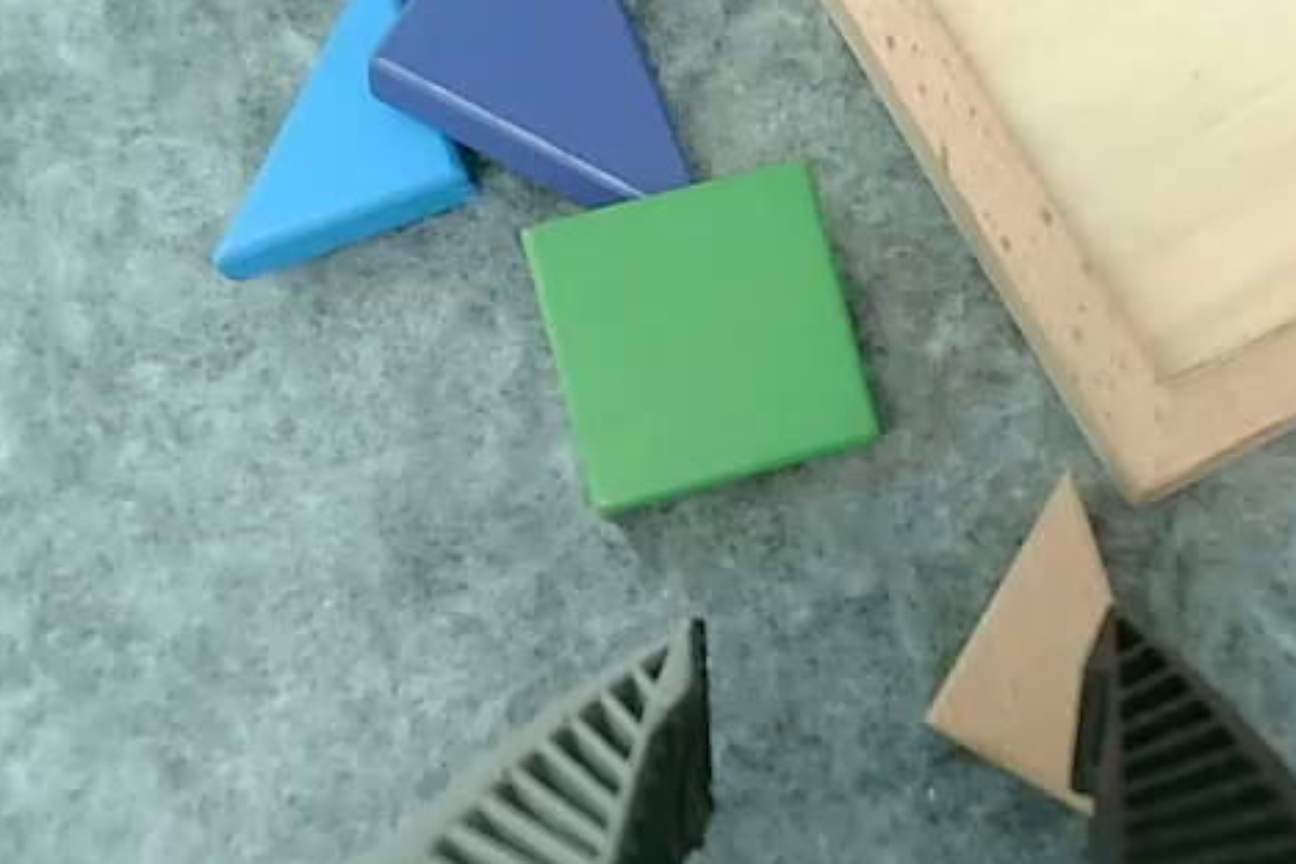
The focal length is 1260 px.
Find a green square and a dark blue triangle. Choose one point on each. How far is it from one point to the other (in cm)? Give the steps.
Green square: at (693, 306), depth ≈ 13.2 cm
Dark blue triangle: at (516, 56), depth ≈ 14.5 cm
Offset across the image ≈ 3.7 cm
Depth offset = 14.5 - 13.2 = 1.3 cm
Straight-line distance = √(offset across the image² + depth offset²) = √(3.7² + 1.3²) = 3.9 cm
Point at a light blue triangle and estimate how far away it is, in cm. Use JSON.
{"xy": [355, 170], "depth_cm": 14.7}
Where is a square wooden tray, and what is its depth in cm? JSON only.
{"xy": [1266, 112], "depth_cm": 14.7}
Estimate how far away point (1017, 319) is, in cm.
14.2
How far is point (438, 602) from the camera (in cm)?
14.4
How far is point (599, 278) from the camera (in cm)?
13.2
